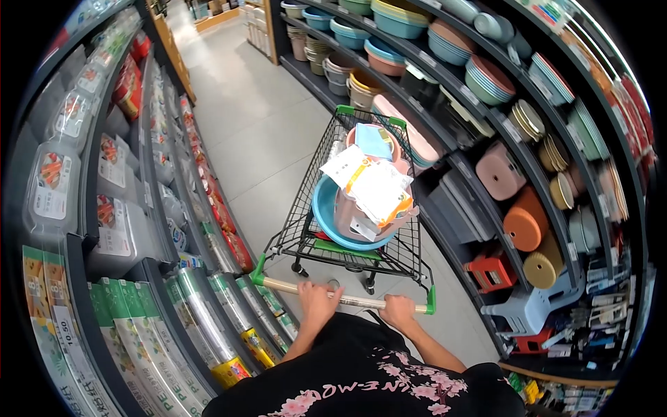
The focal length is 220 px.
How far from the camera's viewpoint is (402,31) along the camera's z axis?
2.582 feet

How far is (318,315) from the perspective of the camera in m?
0.45

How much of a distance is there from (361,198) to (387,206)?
0.281 feet

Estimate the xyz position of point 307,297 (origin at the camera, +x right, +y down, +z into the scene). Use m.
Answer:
(-0.074, 0.207, 0.488)

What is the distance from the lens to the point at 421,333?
44.6 cm

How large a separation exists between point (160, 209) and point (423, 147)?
130.6 cm

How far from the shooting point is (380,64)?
3.415 ft

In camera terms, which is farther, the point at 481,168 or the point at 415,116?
the point at 415,116

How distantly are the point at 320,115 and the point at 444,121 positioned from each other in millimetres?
1171

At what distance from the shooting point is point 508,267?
3.326ft

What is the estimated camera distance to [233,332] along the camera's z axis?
0.53m

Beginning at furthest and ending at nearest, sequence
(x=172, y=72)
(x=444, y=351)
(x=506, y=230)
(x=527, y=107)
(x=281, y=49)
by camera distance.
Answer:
(x=281, y=49), (x=172, y=72), (x=506, y=230), (x=527, y=107), (x=444, y=351)

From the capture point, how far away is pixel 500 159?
847 mm

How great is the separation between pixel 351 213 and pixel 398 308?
33.7 cm

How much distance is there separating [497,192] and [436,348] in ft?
2.95

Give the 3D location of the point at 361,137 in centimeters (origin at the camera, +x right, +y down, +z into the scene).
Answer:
(10.4, -33.5, 92.0)

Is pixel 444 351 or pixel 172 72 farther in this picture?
pixel 172 72

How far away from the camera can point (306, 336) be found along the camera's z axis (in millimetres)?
417

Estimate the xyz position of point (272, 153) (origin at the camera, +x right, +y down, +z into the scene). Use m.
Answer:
(-0.601, -0.540, 1.855)

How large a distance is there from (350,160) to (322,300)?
17.98 inches

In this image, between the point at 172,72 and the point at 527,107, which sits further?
the point at 172,72

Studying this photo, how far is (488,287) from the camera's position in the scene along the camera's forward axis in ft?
3.96

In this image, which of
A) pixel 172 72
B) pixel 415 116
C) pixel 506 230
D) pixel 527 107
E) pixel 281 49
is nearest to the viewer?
pixel 527 107
